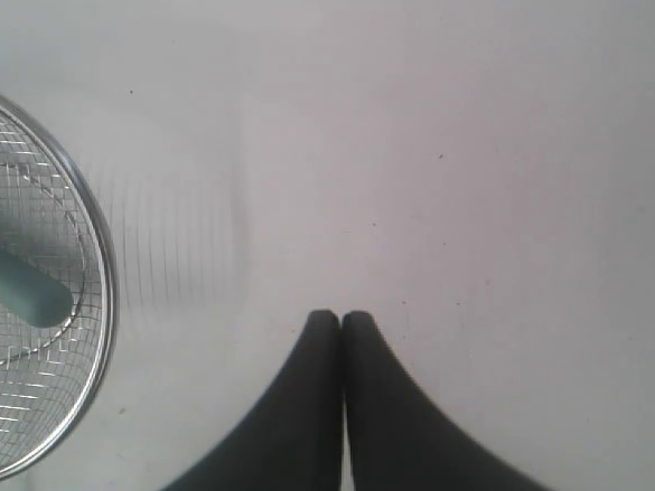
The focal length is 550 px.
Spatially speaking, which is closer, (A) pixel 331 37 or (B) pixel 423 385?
(A) pixel 331 37

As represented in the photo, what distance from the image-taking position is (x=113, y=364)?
12.10 inches

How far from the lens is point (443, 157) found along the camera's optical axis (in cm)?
26.7

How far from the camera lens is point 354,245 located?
11.00 inches

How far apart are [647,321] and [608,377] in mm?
33

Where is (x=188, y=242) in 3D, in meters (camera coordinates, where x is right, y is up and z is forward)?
(-0.073, 0.002, 0.291)

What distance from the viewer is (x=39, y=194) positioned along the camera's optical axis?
294 millimetres

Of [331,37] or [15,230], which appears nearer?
[331,37]

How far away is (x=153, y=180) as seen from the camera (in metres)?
0.288

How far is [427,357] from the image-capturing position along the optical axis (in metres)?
0.284

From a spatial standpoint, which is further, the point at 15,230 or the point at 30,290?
the point at 15,230

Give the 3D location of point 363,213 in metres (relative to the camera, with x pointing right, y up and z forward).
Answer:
(0.018, 0.016, 0.276)

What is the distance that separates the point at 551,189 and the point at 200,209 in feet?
0.572

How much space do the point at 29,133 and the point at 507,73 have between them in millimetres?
211

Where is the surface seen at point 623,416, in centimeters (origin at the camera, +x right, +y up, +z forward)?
(14.4, -8.3, 27.6)

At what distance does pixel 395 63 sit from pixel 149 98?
126 mm

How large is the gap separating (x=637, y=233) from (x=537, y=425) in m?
0.106

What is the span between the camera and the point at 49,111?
0.947 ft

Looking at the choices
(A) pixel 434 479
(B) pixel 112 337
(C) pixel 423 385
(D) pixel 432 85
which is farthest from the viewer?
(C) pixel 423 385

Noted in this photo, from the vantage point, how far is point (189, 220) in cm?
28.9

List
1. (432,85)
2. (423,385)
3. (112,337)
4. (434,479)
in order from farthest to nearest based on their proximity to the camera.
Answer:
(423,385)
(432,85)
(112,337)
(434,479)

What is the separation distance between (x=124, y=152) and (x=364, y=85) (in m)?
0.129

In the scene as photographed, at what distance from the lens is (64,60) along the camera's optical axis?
0.283 m
